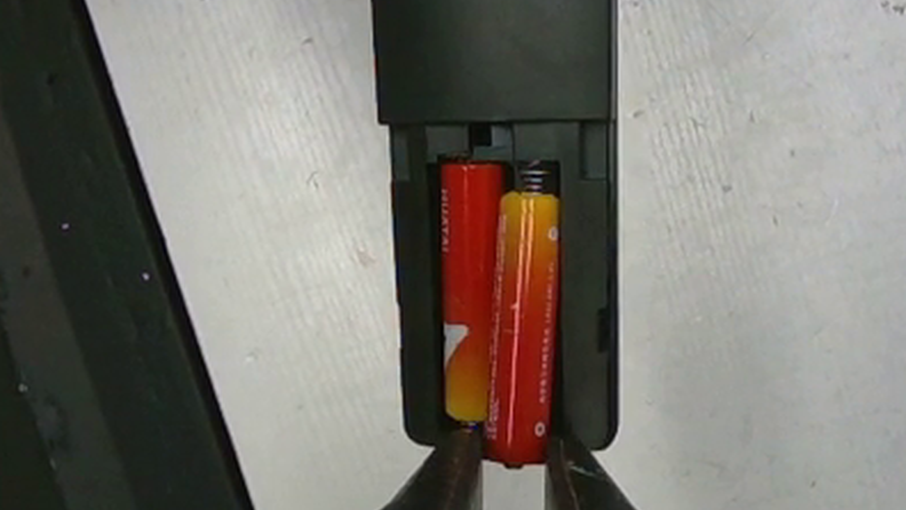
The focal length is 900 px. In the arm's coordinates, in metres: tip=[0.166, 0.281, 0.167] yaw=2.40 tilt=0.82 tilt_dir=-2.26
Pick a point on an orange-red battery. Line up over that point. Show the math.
Orange-red battery: pixel (525, 303)
Going straight down, the gripper lands at: (510, 458)
Error right in the image ≈ 0.003 m
Error up in the image ≈ 0.026 m
Image right, in the arm's axes = (cos(yaw), sin(yaw)) = (cos(2.40), sin(2.40)) = (-0.737, 0.675)
Image up, in the arm's axes = (-sin(yaw), cos(yaw)) = (-0.675, -0.737)
Move = error right × image right + error up × image up = 0.003 × (-0.737, 0.675) + 0.026 × (-0.675, -0.737) = (-0.020, -0.017) m
Target = tip + move = (0.166, 0.281) + (-0.020, -0.017) = (0.146, 0.264) m
Distance to move = √((-0.020)² + (-0.017)²) = 0.026 m
Lined up before the move (within 0.02 m)? 0.026 ≥ 0.02, so no
